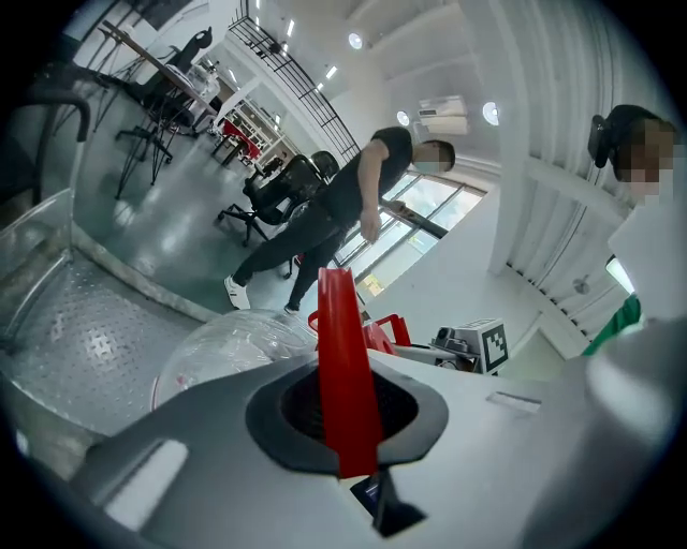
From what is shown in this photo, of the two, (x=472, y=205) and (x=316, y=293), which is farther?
(x=472, y=205)

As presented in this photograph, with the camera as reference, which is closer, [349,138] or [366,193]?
[366,193]

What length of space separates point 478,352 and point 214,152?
451.5 cm

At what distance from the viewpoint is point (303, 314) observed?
1539 mm

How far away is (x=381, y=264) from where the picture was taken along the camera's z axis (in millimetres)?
4260

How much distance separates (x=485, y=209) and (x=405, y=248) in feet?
7.07

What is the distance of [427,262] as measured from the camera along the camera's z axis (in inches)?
123.91

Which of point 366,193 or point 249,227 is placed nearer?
point 366,193

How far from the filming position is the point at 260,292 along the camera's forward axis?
123.2cm

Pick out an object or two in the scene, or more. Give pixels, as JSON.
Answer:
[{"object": "red strip", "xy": [346, 366]}]

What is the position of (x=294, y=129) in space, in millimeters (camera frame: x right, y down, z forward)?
(-1884, -5586, 5036)

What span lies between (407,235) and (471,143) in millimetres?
3520

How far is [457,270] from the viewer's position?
2676 millimetres

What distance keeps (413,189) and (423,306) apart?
426.1 centimetres

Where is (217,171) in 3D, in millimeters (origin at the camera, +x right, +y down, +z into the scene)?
(-2144, -1718, 2107)

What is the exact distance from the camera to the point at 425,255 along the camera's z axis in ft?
10.66

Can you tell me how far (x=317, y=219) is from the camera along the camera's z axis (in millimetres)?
809

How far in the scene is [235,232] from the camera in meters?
1.49
